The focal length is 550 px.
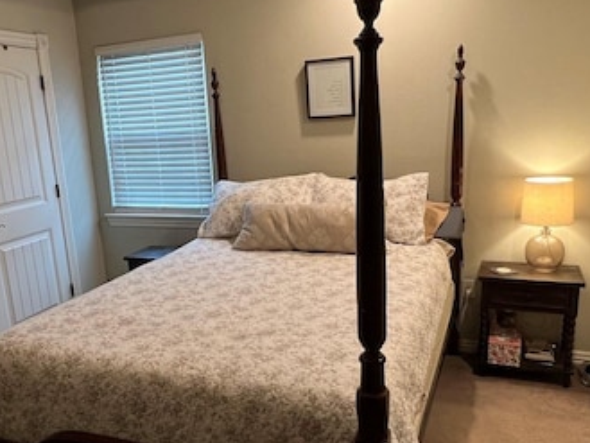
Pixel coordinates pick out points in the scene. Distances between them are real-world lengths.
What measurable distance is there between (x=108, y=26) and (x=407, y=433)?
356 centimetres

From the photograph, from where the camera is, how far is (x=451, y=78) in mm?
3178

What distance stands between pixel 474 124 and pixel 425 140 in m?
0.28

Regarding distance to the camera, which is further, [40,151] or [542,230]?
[40,151]

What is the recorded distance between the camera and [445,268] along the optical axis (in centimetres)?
275

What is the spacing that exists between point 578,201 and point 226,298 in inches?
80.3

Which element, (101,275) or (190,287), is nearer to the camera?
(190,287)

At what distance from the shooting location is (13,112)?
3.52 metres

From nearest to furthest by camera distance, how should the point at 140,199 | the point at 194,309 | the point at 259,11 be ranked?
the point at 194,309 < the point at 259,11 < the point at 140,199

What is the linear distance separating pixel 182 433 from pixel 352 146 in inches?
90.7

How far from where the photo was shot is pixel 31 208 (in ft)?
12.0

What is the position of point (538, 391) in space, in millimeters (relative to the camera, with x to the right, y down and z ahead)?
(1267, 892, 2901)

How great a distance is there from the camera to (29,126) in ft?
11.9

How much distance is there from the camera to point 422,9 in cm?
317

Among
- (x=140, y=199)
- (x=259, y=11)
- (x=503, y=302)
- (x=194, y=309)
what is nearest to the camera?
(x=194, y=309)

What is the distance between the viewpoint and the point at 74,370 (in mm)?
1676

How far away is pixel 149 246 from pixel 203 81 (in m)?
1.32

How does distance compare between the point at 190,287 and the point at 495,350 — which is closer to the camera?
the point at 190,287

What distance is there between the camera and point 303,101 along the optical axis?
350 centimetres

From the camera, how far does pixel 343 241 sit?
281 centimetres

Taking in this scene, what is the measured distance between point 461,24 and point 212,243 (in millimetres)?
1852

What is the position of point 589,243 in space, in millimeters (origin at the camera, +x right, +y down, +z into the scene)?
(1599, 121, 3080)

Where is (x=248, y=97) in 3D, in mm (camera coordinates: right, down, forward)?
(-315, -812, 3640)
